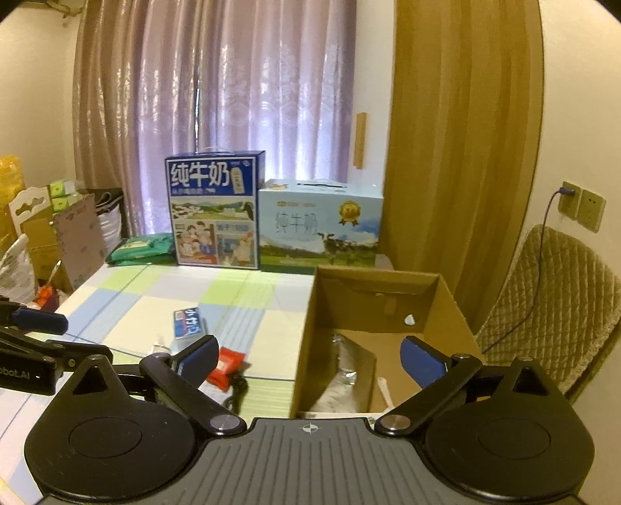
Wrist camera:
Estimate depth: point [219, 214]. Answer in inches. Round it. about 25 in
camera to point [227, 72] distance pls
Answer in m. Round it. about 1.24 m
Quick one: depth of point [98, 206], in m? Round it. about 1.28 m
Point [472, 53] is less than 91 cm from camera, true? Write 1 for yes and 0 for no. 1
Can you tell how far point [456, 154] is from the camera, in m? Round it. about 0.67 m
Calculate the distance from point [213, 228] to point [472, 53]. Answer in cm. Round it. about 83 cm
